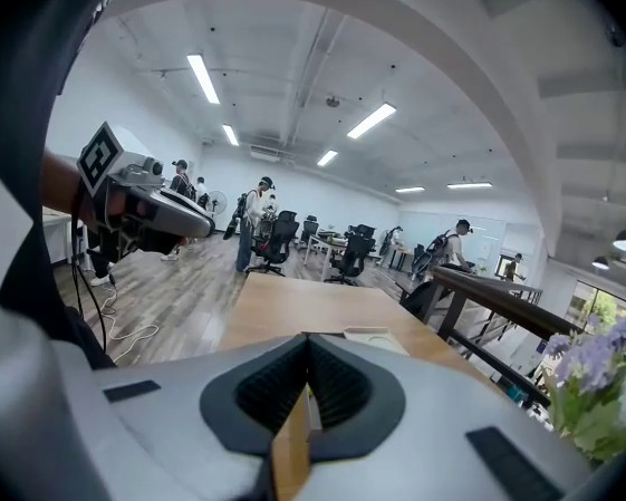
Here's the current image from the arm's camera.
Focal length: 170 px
Out of point (367, 292) and point (233, 185), the one further from the camera is point (233, 185).
Out of point (345, 100) and point (374, 152), the one further from the camera is point (374, 152).
Out of point (304, 219) and point (350, 320), the one further from the camera is point (304, 219).
The distance between the lens and point (372, 210) is 6.1 m.
